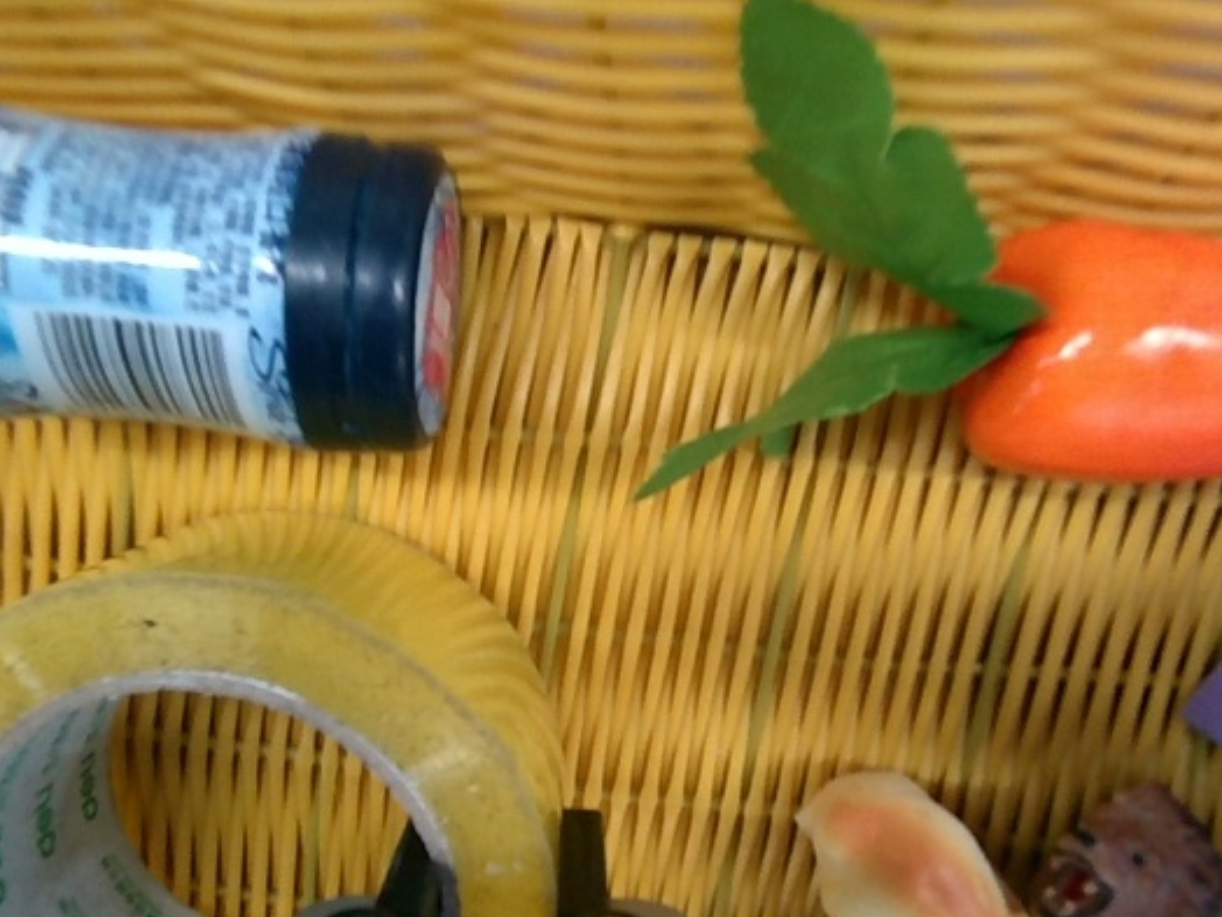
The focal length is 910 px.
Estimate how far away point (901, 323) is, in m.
0.17
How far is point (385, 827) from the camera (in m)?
0.19
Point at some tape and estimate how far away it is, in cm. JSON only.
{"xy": [192, 652], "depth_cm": 11.7}
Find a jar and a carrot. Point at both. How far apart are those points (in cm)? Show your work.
Jar: at (143, 267), depth ~ 12.7 cm
Carrot: at (1139, 348), depth ~ 13.7 cm
Gap across the image ~ 14.8 cm
Depth gap = 13.7 - 12.7 = 1.0 cm
Straight-line distance = sqrt(gap across the image**2 + depth gap**2) = sqrt(14.8**2 + 1.0**2) = 14.8 cm
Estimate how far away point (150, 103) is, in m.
0.15
